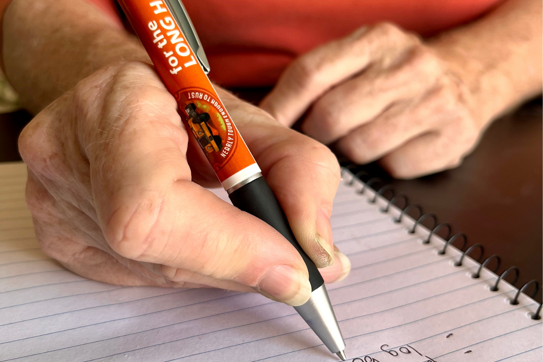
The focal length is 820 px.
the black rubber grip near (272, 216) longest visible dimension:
3.1 cm
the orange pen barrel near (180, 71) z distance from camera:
20.5 cm
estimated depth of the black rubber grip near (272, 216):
20.2 cm
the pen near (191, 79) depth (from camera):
20.5 cm
